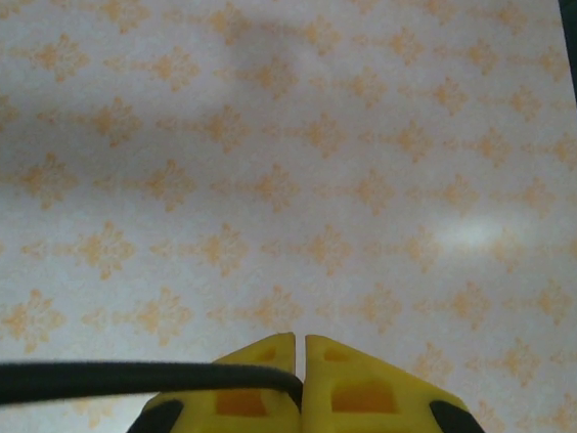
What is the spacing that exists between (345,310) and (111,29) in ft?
1.408

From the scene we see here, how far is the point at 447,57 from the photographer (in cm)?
55.9

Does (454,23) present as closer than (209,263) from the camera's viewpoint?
No

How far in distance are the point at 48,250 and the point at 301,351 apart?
41.6cm

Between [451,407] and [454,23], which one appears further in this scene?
[454,23]

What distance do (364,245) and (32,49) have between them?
43.9 cm

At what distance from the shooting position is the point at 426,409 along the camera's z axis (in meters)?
0.061

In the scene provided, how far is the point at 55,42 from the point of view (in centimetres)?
45.3

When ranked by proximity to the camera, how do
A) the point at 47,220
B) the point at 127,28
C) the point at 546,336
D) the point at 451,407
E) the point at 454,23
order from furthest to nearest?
the point at 454,23
the point at 546,336
the point at 127,28
the point at 47,220
the point at 451,407

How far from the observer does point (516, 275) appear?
518mm

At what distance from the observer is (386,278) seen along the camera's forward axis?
48.3cm

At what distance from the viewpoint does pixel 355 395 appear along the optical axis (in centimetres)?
7.2

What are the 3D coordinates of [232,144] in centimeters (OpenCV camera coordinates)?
(-6.6, -8.5, 47.4)

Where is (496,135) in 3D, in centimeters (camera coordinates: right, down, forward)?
(29.6, -11.5, 55.1)

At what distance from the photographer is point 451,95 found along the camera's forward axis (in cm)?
54.9

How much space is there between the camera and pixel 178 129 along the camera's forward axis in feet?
1.524

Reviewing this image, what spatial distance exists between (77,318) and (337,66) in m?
0.424

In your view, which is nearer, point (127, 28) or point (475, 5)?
point (127, 28)

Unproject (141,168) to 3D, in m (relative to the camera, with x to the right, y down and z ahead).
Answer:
(-0.163, -0.054, 0.449)

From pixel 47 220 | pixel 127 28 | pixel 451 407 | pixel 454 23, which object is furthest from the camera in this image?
pixel 454 23

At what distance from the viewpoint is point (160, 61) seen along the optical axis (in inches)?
18.65

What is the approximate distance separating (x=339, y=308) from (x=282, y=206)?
13.6 centimetres

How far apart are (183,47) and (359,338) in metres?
0.405
